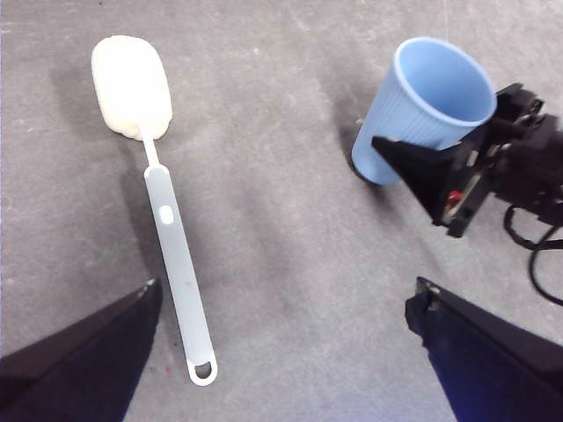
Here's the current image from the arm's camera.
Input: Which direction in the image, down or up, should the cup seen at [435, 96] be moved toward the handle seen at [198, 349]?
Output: down
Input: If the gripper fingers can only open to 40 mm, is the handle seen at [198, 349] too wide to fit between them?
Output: no
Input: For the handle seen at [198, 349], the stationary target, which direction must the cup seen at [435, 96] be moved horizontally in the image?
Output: left
